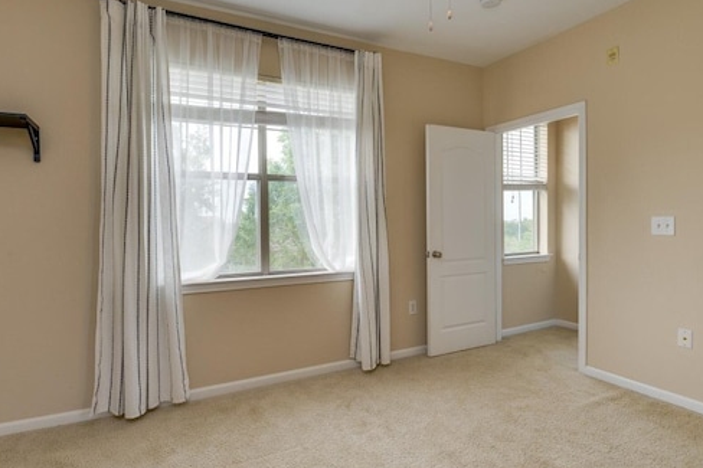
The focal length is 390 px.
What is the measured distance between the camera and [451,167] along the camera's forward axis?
11.7 feet

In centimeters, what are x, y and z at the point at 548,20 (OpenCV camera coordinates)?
(145, -160, 305)

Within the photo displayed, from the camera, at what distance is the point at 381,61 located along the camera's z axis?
3.24 metres

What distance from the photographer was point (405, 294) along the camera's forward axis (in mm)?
3521

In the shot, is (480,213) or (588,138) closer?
(588,138)

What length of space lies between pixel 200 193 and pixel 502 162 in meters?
2.84

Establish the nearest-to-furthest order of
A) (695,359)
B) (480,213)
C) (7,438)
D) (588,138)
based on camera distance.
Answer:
(7,438)
(695,359)
(588,138)
(480,213)

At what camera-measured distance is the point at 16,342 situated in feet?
6.94

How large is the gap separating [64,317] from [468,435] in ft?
8.03

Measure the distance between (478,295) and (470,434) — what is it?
1.69 metres

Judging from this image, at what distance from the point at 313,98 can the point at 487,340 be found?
2720 millimetres

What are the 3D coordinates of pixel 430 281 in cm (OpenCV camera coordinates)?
(66, 41, 350)

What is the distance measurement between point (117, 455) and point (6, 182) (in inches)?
64.3

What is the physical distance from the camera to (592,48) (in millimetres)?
3043

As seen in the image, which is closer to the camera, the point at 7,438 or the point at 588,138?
the point at 7,438

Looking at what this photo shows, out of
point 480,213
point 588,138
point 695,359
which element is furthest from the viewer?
point 480,213

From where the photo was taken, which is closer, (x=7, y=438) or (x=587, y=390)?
(x=7, y=438)

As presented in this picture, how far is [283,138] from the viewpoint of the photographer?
2916 millimetres

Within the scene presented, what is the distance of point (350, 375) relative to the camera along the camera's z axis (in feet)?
10.1

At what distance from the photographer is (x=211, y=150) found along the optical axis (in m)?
2.54

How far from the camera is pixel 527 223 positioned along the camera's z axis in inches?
179

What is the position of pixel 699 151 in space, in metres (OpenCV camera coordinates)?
(2.07, -0.50, 2.54)

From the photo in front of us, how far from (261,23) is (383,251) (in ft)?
6.41
